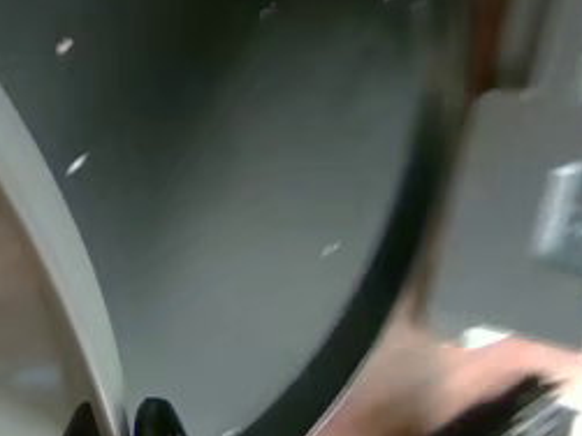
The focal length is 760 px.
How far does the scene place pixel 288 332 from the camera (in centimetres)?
41.8

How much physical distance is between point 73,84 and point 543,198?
1.093 feet

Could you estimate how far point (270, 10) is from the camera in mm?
332

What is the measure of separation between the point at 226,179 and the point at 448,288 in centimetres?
24.2

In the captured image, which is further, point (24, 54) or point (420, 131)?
point (420, 131)

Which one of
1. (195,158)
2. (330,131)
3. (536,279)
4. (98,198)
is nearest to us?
(98,198)

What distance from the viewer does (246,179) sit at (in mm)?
353

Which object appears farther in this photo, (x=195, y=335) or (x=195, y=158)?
(x=195, y=335)

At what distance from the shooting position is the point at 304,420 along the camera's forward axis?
0.432 meters

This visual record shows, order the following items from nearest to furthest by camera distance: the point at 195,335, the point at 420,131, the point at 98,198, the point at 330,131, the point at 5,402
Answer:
the point at 5,402, the point at 98,198, the point at 195,335, the point at 330,131, the point at 420,131

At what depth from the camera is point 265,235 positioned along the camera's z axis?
37.6 centimetres

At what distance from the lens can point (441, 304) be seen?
53.8 cm

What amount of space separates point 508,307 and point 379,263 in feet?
0.327

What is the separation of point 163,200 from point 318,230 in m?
0.121

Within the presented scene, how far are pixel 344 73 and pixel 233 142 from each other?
8.3 centimetres

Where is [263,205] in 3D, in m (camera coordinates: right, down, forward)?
(-0.015, -0.006, 0.367)

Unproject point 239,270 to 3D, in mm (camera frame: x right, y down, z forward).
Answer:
(-26, 25, 368)

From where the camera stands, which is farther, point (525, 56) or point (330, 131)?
point (525, 56)

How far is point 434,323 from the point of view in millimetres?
543

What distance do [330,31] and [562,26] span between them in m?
0.187

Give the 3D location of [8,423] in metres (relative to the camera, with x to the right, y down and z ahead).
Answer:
(-0.043, 0.032, 0.111)

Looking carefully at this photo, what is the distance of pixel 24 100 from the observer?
244 mm

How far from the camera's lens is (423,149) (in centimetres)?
47.3
